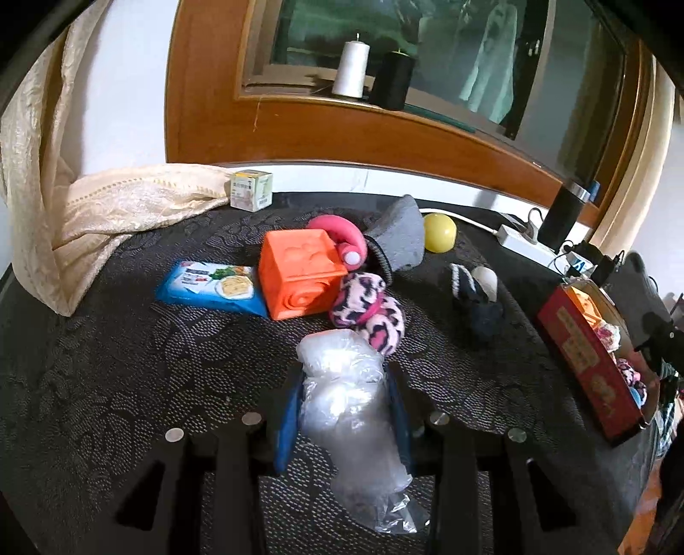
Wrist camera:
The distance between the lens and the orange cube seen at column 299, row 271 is 186 mm.
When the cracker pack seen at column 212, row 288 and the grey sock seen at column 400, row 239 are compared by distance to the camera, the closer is the cracker pack.
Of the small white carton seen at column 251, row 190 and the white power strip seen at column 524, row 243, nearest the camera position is the small white carton.
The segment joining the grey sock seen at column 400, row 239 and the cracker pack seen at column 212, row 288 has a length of 177 mm.
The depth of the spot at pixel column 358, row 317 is 187 mm.
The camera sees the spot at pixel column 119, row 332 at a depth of 168 mm.
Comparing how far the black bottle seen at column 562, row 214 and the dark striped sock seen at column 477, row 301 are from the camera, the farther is the black bottle.
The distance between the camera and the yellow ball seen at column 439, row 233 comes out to 313 mm.
